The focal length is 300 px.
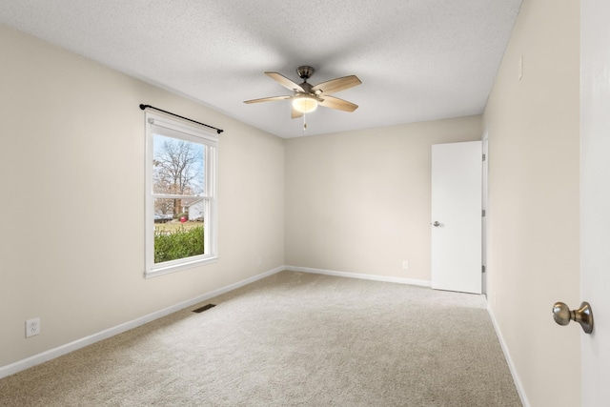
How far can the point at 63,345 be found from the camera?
8.38 feet

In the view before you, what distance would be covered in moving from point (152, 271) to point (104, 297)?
0.53 m

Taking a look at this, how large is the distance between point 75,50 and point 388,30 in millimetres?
2637

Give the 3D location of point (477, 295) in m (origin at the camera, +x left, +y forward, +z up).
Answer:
(-2.36, 4.15, -1.27)

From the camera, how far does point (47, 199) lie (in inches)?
97.0

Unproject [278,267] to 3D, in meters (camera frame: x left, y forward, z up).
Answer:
(0.50, 5.74, -1.21)

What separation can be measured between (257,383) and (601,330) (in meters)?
2.04

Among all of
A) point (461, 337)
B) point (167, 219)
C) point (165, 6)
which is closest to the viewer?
point (165, 6)

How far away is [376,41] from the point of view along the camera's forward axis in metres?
2.46

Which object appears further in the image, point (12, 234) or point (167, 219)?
point (167, 219)

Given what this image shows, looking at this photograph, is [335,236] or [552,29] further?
[335,236]

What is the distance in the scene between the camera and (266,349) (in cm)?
264

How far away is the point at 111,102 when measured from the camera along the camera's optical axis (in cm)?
296

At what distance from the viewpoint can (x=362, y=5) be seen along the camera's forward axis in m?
2.01

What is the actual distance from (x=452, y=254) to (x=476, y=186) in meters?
1.03

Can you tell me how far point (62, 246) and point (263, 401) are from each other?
6.90ft

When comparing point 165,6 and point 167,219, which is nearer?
point 165,6

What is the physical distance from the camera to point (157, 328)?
3086mm

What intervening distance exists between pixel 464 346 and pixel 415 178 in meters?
2.71

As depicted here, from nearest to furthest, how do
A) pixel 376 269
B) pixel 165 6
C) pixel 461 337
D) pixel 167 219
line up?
pixel 165 6 < pixel 461 337 < pixel 167 219 < pixel 376 269

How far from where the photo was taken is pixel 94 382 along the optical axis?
2148 mm

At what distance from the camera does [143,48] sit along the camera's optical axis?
8.43 feet

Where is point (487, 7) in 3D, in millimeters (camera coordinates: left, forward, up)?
(-1226, 2031, 1319)
